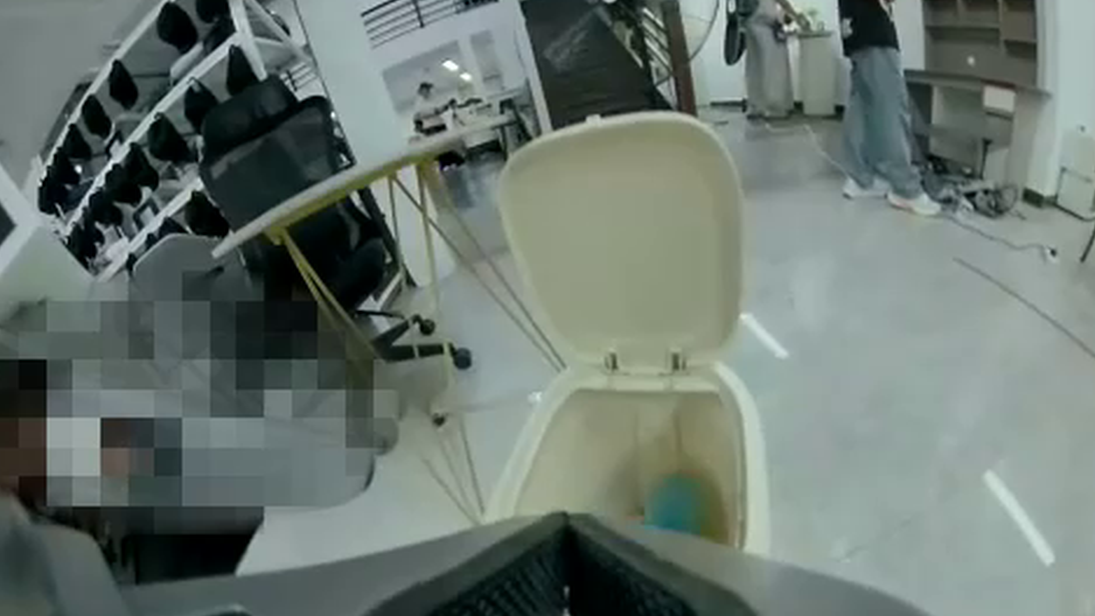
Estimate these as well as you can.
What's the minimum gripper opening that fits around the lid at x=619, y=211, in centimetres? 18.6
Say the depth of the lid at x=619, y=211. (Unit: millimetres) 257
